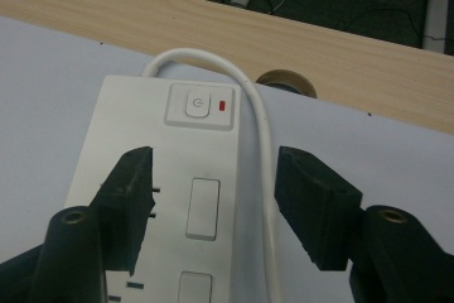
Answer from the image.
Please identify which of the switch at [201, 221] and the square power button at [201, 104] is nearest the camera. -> the switch
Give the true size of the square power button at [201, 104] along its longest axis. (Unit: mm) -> 38 mm
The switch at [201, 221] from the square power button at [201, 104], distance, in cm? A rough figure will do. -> 6 cm
